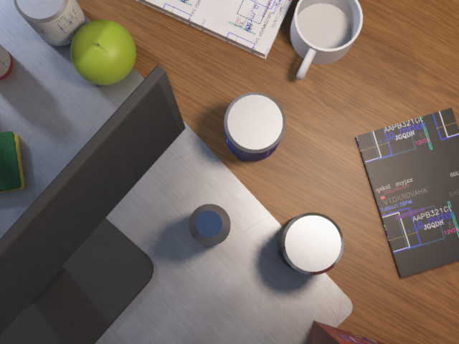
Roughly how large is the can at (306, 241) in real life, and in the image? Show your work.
Real span ≈ 8.4 cm
Edge pixels: (278, 232), (341, 253)
Span in the image = √((341 - 278)² + (253 - 232)²) = 66 px
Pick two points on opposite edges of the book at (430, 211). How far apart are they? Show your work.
Real span ≈ 19.2 cm
Edge pixels: (403, 122), (446, 263)
Span in the image = √((446 - 403)² + (263 - 122)²) = 147 px
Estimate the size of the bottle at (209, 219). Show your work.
Real span ≈ 4.9 cm
Edge pixels: (209, 203), (209, 245)
Span in the image = 245 - 203 = 42 px
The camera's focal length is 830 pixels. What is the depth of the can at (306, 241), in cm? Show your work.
Distance = focal length × real span / span in the image = 830 × 8.4 / 66 = 105.6 cm
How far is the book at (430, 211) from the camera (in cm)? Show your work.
Distance = focal length × real span / span in the image = 830 × 19.2 / 147 = 108.4 cm
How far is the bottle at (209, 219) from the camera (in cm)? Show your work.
Distance = focal length × real span / span in the image = 830 × 4.9 / 42 = 96.8 cm
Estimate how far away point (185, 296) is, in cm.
108.0
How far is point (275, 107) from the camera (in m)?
0.99
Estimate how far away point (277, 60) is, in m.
1.11
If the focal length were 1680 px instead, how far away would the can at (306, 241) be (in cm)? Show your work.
Distance = focal length × real span / span in the image = 1680 × 8.4 / 66 = 213.8 cm
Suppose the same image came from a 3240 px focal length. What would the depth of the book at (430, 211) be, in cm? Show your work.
Distance = focal length × real span / span in the image = 3240 × 19.2 / 147 = 423.2 cm
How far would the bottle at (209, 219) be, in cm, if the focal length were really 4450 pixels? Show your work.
Distance = focal length × real span / span in the image = 4450 × 4.9 / 42 = 519.2 cm
